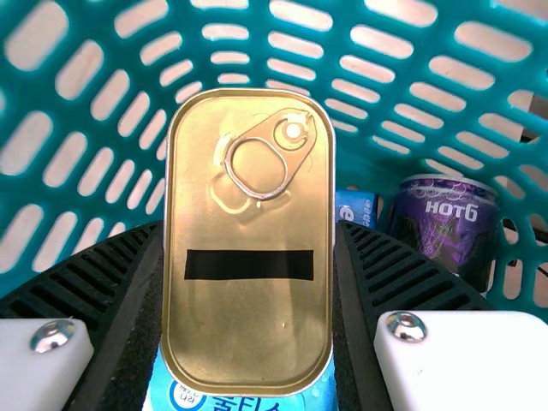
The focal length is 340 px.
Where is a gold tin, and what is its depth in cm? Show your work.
Location: (248, 334)
Edge pixels: (165, 240), (332, 244)
Span in the image = √((332 - 165)² + (244 - 240)²) = 167 px
Physical span ≈ 5.7 cm
Depth = focal length · physical span / span in the image = 340 · 5.7 / 167 = 11.6 cm
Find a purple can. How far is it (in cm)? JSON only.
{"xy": [445, 223], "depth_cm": 16.9}
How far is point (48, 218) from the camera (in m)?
0.123
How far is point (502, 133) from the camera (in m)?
0.150
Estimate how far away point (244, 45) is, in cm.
15.5
